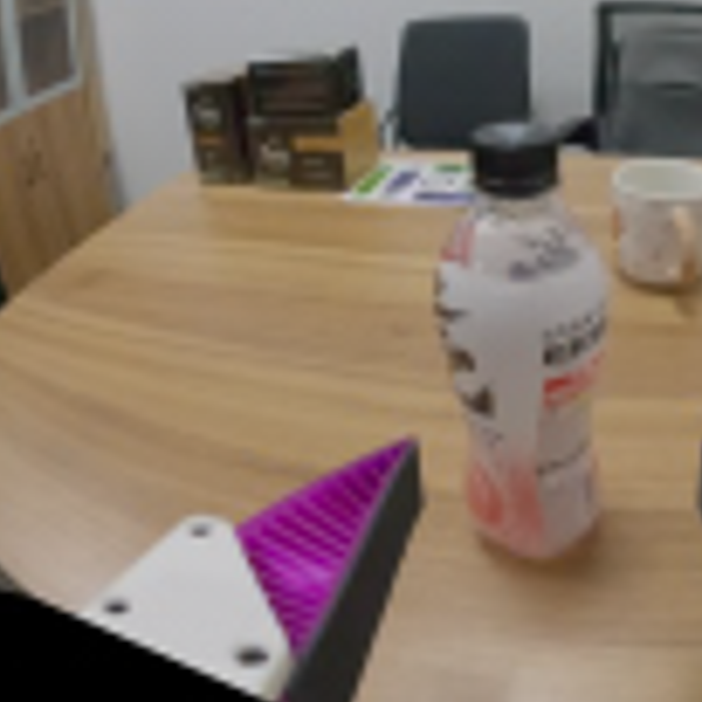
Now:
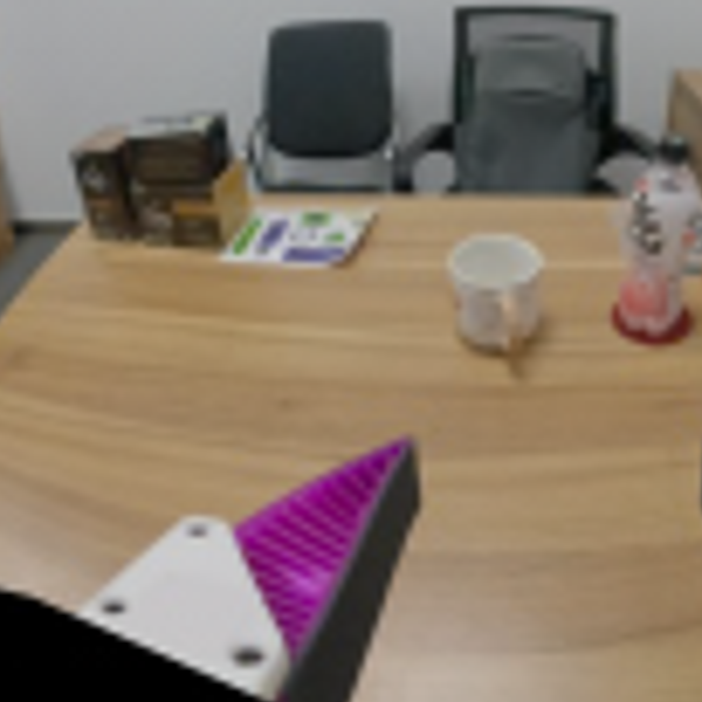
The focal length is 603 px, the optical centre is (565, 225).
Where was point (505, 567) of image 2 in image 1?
[671, 527]
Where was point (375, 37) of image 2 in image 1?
[513, 32]
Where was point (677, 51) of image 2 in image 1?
out of view
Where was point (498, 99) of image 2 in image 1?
[643, 91]
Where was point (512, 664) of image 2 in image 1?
[674, 657]
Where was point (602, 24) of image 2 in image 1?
out of view
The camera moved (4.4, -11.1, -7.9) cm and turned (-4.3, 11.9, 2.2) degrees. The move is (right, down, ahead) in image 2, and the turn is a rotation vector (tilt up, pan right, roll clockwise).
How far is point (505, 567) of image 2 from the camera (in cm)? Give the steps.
Match in image 1: (671, 527)
Lens distortion: too large to triangulate
Depth by eye ≈ 38.7 cm
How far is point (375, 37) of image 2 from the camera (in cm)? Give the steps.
Match in image 1: (513, 32)
Lens distortion: too large to triangulate
Depth by eye ≈ 153.4 cm
